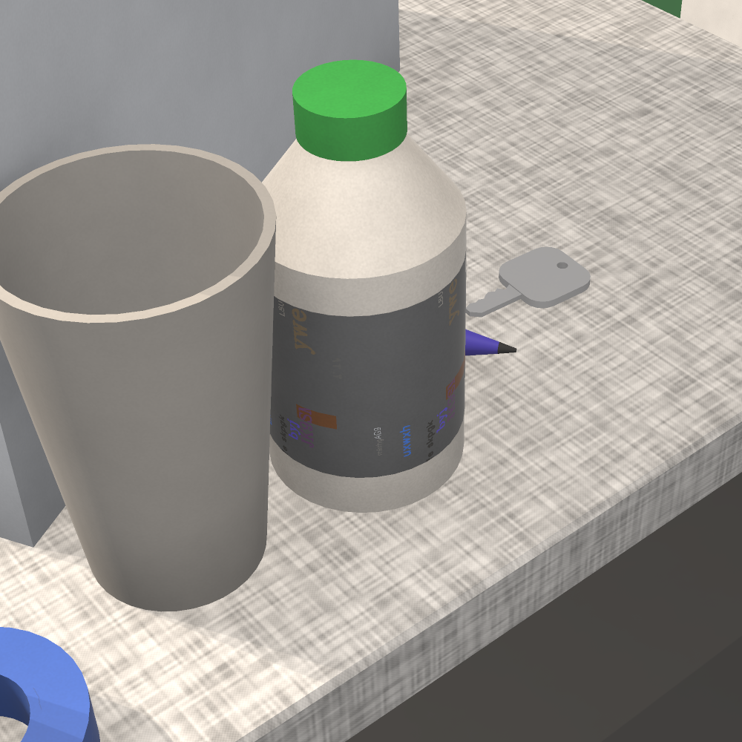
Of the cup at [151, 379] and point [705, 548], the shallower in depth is the cup at [151, 379].
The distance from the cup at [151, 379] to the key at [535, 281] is 20.9 cm.
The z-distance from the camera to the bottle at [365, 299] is 39.6 cm.
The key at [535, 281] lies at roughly 52.8 cm from the camera.
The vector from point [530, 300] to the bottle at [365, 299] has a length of 13.8 cm.
